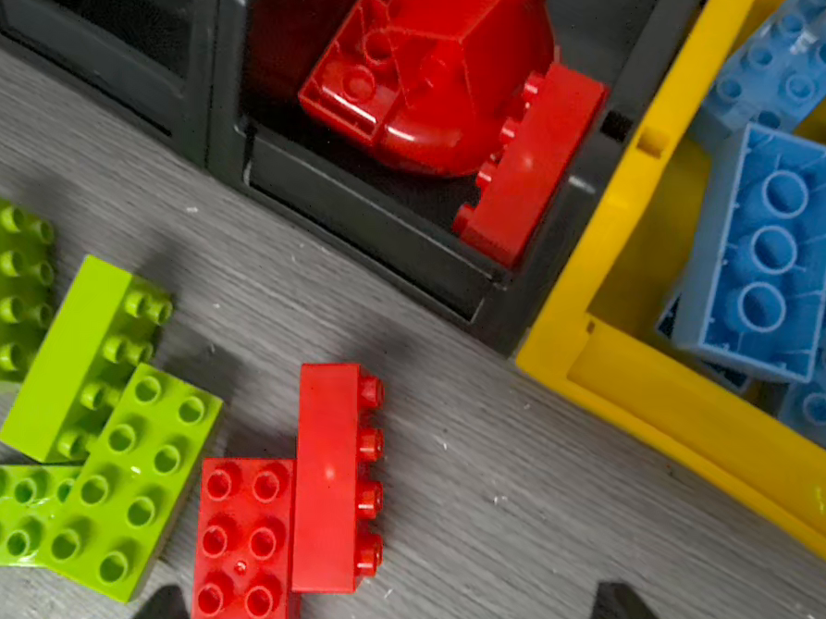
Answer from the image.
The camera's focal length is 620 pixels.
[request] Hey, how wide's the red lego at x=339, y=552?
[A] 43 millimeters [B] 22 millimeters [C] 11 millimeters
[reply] B
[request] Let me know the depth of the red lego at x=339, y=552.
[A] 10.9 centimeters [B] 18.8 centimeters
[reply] B
